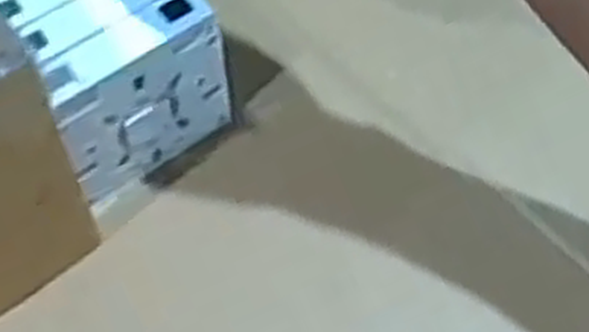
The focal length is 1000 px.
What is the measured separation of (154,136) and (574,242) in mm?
210

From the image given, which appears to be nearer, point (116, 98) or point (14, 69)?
point (14, 69)

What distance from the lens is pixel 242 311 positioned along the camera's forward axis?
0.477m

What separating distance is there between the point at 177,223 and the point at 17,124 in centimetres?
12.9

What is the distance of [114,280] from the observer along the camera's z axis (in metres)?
0.475

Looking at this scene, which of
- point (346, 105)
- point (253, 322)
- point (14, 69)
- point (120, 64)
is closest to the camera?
point (14, 69)

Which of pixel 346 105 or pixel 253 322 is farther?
pixel 346 105

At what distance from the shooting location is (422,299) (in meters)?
0.469

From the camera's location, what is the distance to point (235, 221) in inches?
19.12

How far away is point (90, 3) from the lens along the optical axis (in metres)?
0.446

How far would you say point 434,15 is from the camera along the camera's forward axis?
1.869 ft

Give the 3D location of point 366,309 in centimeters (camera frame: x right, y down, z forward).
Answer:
(3.4, 6.9, 47.3)

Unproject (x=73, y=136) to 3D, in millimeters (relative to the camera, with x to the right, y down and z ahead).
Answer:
(-96, -13, 448)

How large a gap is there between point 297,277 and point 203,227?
0.169 feet

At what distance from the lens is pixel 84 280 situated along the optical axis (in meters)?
0.473

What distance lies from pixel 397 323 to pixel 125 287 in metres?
0.130

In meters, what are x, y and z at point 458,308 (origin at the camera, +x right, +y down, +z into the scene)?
(0.078, 0.067, 0.465)

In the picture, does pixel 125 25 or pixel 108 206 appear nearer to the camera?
pixel 125 25

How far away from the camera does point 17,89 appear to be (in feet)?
1.172

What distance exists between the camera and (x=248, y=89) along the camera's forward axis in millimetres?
529

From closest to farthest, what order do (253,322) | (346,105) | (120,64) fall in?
(120,64) → (253,322) → (346,105)

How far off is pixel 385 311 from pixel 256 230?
0.242 ft

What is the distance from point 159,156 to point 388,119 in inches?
4.80
